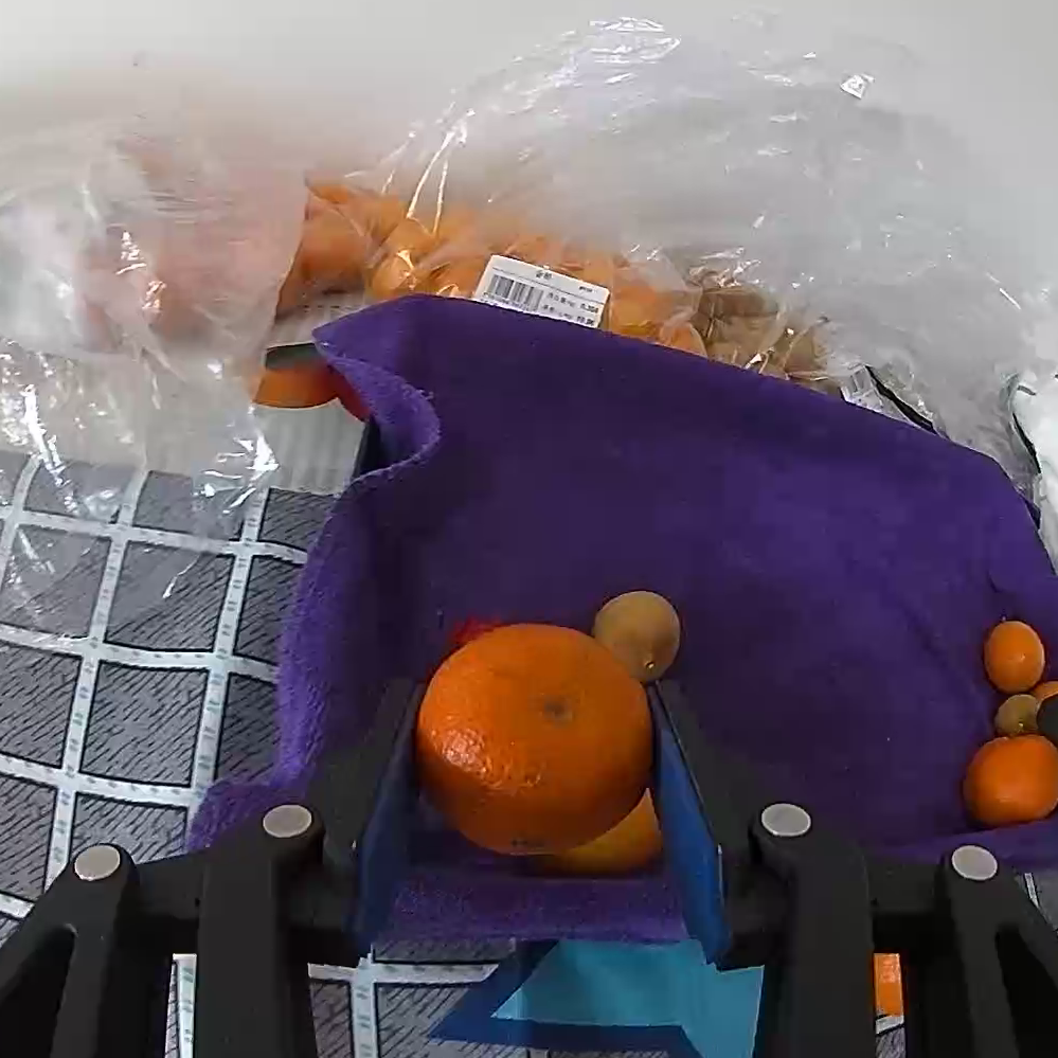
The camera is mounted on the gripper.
> If the purple towel at pixel (836, 558) is the reference, is the orange at pixel (530, 725) farther from the camera or closer?
closer
> Is the orange at pixel (530, 725) skinnier than 0.6 inches?
no
> Which is it in the photo: is the purple towel at pixel (836, 558) to the left or to the right of the orange at pixel (530, 725)?
right
> In the displayed image, does the orange at pixel (530, 725) lie down or up relative to the purple towel at pixel (836, 558)?
down
